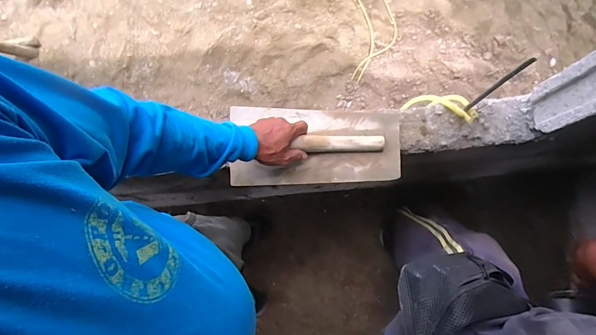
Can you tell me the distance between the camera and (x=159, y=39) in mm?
1706

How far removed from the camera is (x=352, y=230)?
1346mm

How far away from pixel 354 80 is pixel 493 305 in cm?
145.7

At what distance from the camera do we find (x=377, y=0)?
6.417 ft

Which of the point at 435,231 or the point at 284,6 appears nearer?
the point at 435,231

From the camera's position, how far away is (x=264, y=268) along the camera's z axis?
1334mm

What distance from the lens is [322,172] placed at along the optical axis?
0.640 meters

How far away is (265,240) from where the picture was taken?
134.6 cm

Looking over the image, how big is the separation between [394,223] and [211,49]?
124.4cm

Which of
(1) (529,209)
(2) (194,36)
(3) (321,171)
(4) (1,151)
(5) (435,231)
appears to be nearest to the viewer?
(4) (1,151)

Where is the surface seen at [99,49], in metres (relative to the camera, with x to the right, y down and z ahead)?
(-1.071, -0.634, 1.761)

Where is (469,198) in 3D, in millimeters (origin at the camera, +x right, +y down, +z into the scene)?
(717, 128, 1366)

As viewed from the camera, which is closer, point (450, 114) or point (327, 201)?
point (450, 114)

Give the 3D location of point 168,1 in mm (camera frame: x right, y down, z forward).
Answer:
(-683, -871, 1717)

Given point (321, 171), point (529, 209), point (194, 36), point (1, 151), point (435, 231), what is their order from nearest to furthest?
point (1, 151), point (321, 171), point (435, 231), point (529, 209), point (194, 36)

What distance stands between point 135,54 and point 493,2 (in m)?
2.169

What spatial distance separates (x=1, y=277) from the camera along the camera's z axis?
15.4 centimetres

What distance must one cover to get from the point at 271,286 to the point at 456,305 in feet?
3.242

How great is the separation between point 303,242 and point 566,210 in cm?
98.3

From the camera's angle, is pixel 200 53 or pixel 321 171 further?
pixel 200 53

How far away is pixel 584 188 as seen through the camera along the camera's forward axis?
3.753 ft

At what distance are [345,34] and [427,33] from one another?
492 millimetres

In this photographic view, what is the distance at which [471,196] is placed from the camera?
4.466 ft
